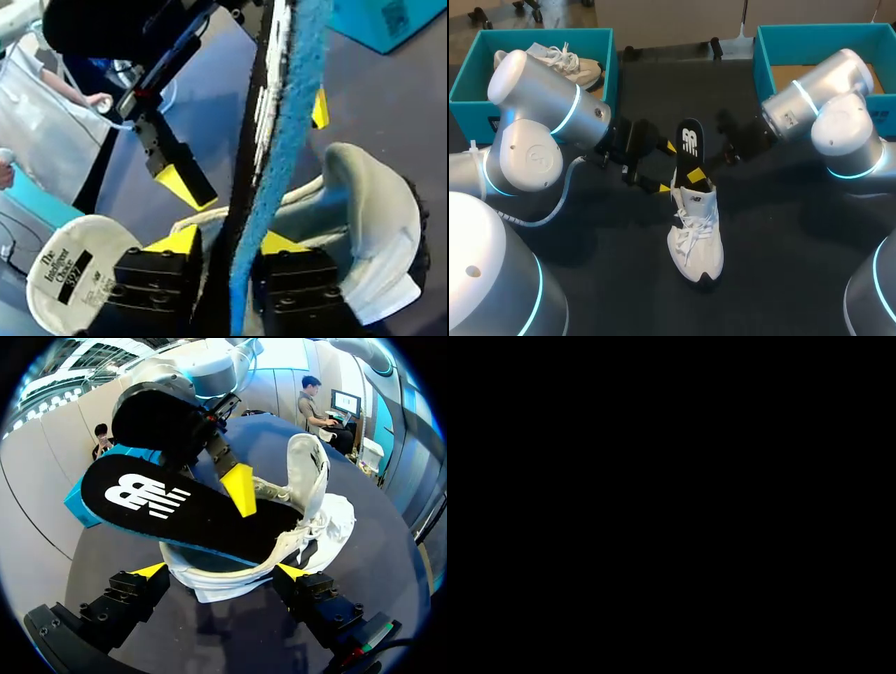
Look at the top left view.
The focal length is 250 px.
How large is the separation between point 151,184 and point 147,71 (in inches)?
12.24

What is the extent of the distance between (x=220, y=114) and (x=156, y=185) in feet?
0.547

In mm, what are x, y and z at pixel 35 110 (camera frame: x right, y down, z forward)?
(-616, -162, 641)

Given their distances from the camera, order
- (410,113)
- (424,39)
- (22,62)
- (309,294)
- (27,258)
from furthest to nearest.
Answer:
(27,258), (22,62), (424,39), (410,113), (309,294)

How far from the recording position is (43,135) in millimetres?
678

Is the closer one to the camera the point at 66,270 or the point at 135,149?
the point at 66,270

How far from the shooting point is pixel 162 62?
154mm

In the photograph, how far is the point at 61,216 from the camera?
2067 mm

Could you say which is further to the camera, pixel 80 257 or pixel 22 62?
pixel 22 62

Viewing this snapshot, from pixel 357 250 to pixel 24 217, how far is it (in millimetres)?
2528

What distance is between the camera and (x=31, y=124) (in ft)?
2.096

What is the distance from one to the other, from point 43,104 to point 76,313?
80.6 cm

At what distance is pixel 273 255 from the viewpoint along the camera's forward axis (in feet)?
0.291

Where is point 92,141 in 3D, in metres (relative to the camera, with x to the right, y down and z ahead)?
(-0.477, -0.086, 0.831)

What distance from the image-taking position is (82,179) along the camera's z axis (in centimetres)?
80.8

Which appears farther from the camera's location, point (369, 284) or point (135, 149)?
point (135, 149)

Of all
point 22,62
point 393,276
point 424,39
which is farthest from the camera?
point 22,62

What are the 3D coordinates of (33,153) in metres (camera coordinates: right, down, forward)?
(-0.633, -0.023, 0.672)

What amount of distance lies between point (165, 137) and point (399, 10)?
1.028 ft

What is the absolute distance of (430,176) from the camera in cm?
15.7

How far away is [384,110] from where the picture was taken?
22.1 cm

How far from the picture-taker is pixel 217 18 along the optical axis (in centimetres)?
167.5

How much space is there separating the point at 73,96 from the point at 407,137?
3.028ft
